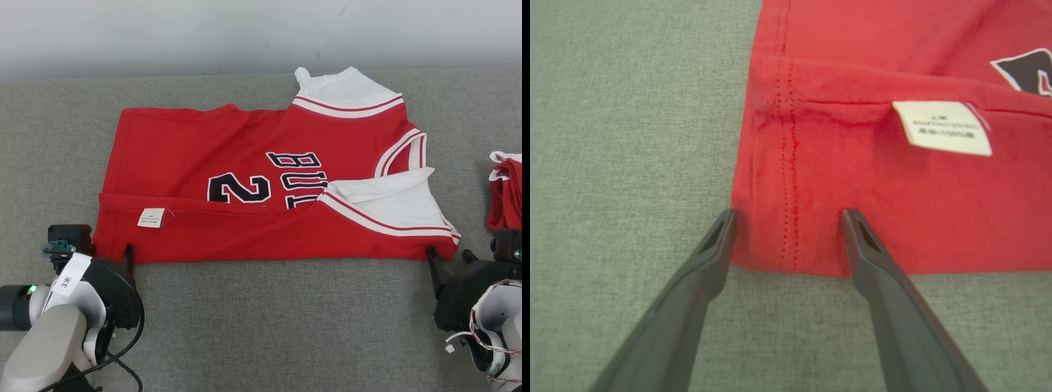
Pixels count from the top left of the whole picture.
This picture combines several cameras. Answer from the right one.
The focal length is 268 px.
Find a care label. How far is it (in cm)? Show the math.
Pixel: (944, 127)
Endpoints: (901, 120), (984, 130)
Span in the image = sqrt((984 - 901)^2 + (130 - 120)^2) = 84 px
Actual span: about 2.6 cm
Distance = focal length * actual span / span in the image = 268 * 2.6 / 84 = 8.3 cm
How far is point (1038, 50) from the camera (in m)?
0.139
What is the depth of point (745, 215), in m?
0.105
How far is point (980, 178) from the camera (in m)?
0.108
